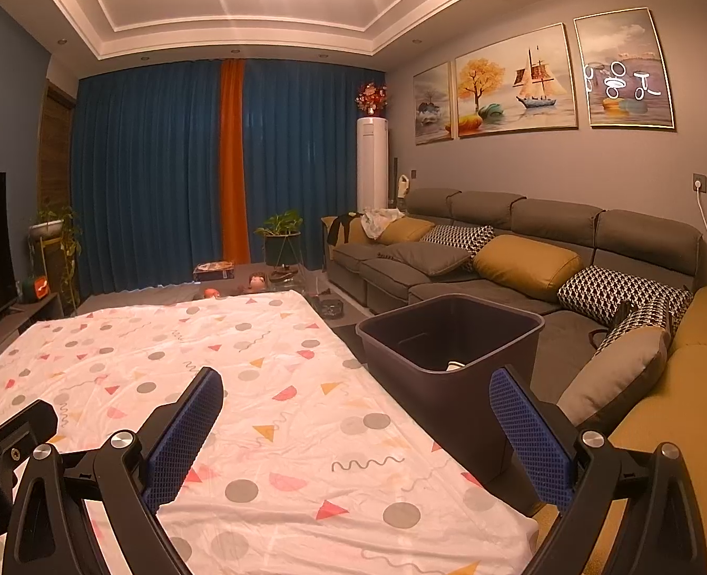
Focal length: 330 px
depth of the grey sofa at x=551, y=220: 6 feet.
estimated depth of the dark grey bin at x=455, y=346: 2 feet.
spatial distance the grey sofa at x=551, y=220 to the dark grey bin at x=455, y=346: 5 feet.
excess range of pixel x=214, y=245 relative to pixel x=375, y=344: 9 feet.
